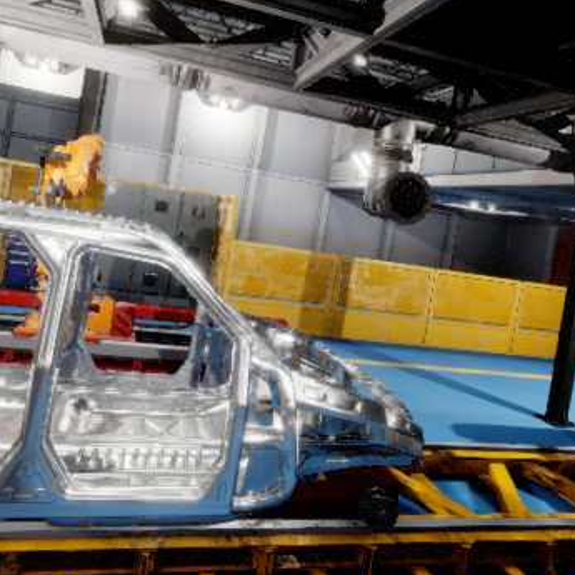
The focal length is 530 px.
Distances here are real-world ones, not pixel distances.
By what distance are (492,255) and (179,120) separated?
19.8 m

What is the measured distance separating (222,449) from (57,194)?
7.47ft

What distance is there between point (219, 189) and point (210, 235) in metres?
17.2

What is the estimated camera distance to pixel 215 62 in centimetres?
519

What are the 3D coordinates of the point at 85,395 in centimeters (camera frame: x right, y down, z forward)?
(-156, 81, 427)

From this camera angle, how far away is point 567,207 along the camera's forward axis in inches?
684

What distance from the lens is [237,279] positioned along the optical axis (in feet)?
30.4

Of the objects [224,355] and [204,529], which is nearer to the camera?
[204,529]

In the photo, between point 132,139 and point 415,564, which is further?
point 132,139

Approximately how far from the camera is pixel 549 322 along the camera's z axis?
441 inches

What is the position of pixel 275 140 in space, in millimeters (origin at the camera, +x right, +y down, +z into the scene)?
(-615, -7768, 27124)

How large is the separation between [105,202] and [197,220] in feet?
5.53

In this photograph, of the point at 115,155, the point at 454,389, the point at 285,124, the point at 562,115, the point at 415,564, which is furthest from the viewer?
the point at 285,124

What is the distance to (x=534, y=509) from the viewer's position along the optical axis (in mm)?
4646

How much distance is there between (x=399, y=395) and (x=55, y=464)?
5.13 metres

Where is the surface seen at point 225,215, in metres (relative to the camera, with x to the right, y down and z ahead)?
(-1.16, -1.39, 9.90)

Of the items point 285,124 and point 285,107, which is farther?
point 285,124

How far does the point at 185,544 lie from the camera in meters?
3.09

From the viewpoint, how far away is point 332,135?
1090 inches

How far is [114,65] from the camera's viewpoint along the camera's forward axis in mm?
5143

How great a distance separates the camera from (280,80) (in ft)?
17.7

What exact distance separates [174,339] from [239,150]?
21294 mm

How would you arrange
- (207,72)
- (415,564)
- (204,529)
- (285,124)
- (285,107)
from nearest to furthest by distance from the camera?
(204,529)
(415,564)
(207,72)
(285,107)
(285,124)
